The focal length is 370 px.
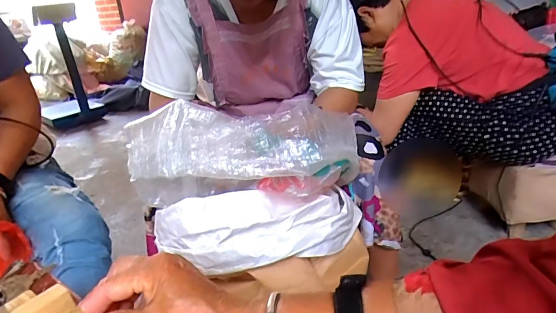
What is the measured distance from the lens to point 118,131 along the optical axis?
7.287 ft

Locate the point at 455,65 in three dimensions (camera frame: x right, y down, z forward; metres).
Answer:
(0.488, -0.249, 1.012)

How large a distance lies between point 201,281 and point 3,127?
24.56 inches

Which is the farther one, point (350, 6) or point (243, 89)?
point (243, 89)

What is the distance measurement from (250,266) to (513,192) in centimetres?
84.3

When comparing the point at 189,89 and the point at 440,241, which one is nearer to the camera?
the point at 189,89

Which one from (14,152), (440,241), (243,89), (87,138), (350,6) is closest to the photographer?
(14,152)

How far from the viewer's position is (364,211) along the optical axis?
0.722m

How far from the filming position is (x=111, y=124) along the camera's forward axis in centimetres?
232.6

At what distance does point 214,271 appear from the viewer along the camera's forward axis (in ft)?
1.798

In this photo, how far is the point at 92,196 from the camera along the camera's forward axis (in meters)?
1.449

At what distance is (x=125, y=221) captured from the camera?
1301 mm

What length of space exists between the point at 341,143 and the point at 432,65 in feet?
1.991

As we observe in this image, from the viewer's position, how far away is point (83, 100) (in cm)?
221.9

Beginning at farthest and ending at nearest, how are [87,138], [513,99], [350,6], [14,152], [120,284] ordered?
[87,138] > [513,99] > [350,6] > [14,152] > [120,284]

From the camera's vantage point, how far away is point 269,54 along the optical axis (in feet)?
2.580

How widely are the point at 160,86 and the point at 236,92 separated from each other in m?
0.166

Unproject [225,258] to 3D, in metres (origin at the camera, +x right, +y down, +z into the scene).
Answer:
(-0.076, 0.148, 0.532)

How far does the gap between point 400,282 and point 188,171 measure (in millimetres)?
337

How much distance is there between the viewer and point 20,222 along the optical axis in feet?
2.059

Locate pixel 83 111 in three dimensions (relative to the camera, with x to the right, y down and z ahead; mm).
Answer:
(-1196, -275, 2266)

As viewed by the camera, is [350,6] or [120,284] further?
[350,6]

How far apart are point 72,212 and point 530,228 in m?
1.184
